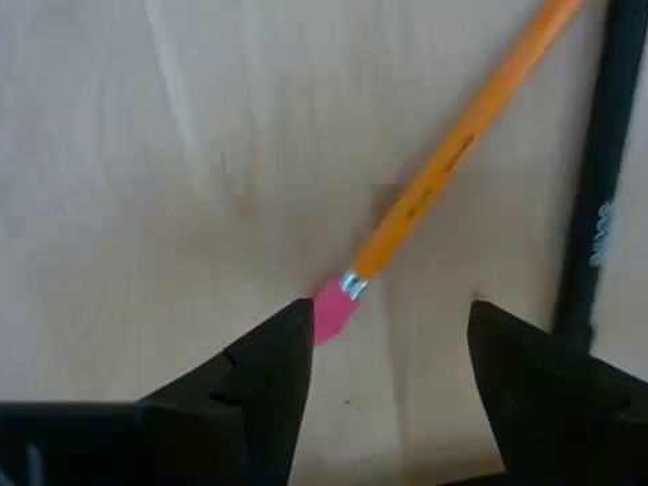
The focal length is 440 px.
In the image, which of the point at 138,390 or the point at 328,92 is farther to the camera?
the point at 138,390

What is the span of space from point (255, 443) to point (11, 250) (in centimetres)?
9.4

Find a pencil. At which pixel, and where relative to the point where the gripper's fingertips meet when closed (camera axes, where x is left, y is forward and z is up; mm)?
(459,149), offset (-17, 2, 44)

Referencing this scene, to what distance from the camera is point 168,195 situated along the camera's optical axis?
0.381ft

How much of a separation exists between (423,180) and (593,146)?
0.05 metres

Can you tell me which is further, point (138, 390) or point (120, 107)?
point (138, 390)

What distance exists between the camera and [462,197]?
0.390 feet

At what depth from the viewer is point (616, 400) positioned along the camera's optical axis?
0.06 metres

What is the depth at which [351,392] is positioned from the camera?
136 millimetres

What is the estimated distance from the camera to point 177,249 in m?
0.12

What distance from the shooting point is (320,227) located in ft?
0.40

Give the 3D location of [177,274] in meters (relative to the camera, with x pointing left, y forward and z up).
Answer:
(0.040, 0.123, -0.009)

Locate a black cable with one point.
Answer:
(600,203)

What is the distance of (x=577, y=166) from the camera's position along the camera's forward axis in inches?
4.64

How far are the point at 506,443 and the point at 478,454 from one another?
7.3 cm

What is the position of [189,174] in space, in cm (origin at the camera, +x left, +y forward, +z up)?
(3.4, 11.5, 1.8)

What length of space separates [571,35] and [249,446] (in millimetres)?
120

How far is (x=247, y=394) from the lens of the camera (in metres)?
0.06
